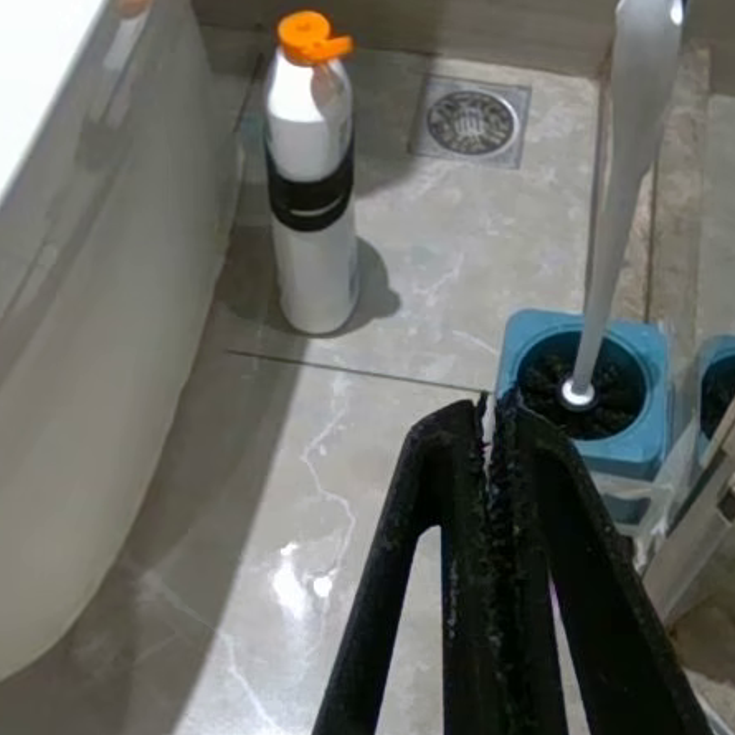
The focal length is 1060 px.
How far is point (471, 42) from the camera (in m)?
0.964
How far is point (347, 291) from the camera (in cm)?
81.6
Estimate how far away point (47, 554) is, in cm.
65.9
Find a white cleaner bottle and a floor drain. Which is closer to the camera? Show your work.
White cleaner bottle: pixel (311, 86), depth ≈ 62.2 cm
Floor drain: pixel (473, 114), depth ≈ 95.0 cm
Depths: 62.2 < 95.0
Closer: white cleaner bottle
